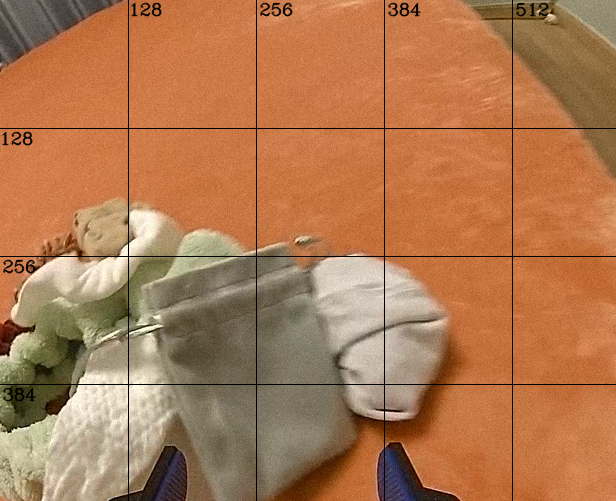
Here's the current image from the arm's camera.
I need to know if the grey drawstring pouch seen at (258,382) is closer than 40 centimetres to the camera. Yes.
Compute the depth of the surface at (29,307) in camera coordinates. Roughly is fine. Approximately 21 centimetres.
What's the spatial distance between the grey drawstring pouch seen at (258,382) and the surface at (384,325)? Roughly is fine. Approximately 6 centimetres.
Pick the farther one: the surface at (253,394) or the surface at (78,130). The surface at (78,130).
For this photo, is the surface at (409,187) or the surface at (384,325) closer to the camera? The surface at (384,325).
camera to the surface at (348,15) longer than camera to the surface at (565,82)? No.
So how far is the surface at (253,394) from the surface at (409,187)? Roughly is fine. Approximately 18 centimetres.
